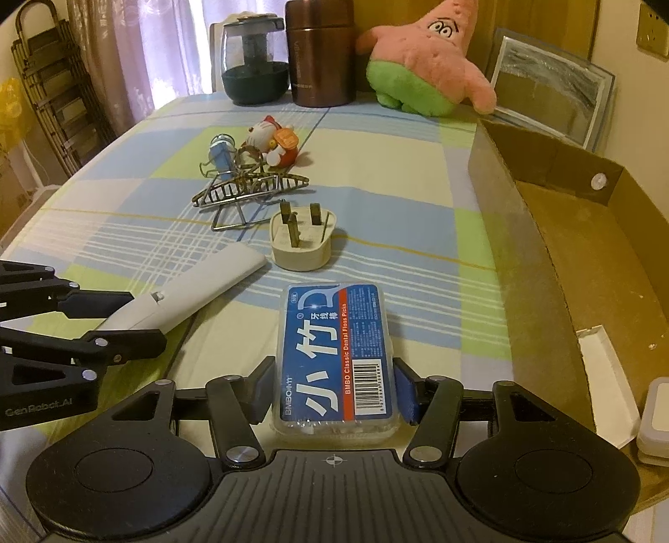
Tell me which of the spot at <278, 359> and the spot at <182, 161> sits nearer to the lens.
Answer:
spot at <278, 359>
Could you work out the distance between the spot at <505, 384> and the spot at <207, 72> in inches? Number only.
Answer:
65.7
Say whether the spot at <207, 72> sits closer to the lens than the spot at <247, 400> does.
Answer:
Nope
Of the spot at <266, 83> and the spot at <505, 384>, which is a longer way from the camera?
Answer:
spot at <266, 83>
